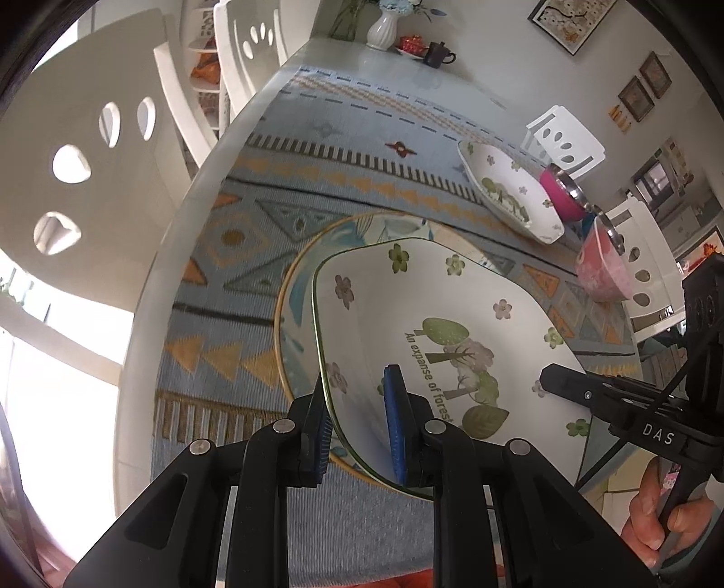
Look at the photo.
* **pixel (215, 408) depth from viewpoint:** 14.1 cm
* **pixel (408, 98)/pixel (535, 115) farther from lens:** pixel (535, 115)
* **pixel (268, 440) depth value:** 7.0 cm
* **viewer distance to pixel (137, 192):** 21.5 cm
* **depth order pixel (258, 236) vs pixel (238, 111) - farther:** pixel (238, 111)
